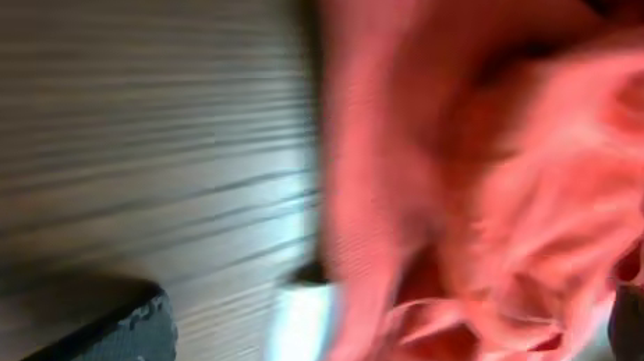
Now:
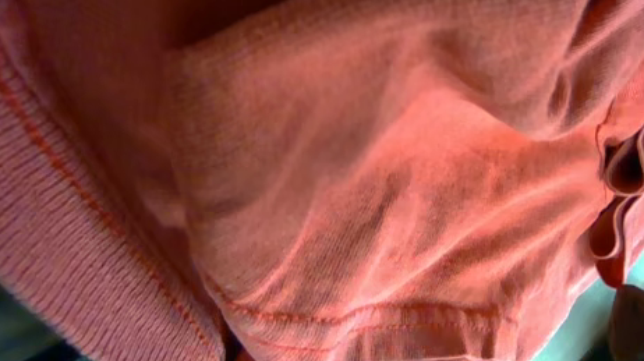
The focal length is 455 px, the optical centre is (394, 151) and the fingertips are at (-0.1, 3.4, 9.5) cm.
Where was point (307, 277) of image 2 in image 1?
[503, 222]
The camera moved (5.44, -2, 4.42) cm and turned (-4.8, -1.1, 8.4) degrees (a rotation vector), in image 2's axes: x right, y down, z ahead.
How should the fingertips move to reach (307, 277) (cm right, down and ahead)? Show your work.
Same point in image 1: (503, 222)
Lens distortion: small
Corrected for the turn = (503, 222) rotated by (4.8, 1.1, -8.4) degrees = (518, 167)
Disparity in x = 518 - 307 = 211 px
Pixels from centre = 518 - 394 = 124 px
Depth = (focal length × move right - pixels from centre × move ahead) / disparity = (455 × 5.44 - 124 × 4.42) / 211 = (2475.2 - 548.08) / 211 = 1927.12 / 211 = 9.1 cm
Right of the camera = (x - centre x) × depth / focal length = (307 - 394) × 9.1 / 455 = -1.7 cm
Down from the camera = (y - centre y) × depth / focal length = (277 - 151) × 9.1 / 455 = 2.5 cm
From the fingertips = (right, down, depth) - fingertips = (-1.7, 2.5, 9.1) - (-0.1, 3.4, 9.5) = (-1.6, -0.9, -0.4) cm
Is that point where the fingertips would close? yes
